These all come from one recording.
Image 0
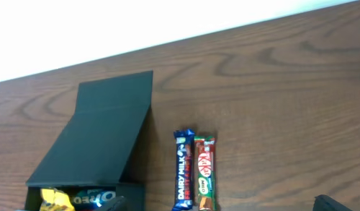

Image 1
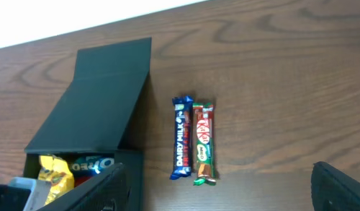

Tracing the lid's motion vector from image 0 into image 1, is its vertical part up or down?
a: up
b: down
a
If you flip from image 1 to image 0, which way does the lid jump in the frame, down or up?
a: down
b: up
a
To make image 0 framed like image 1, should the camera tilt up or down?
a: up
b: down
b
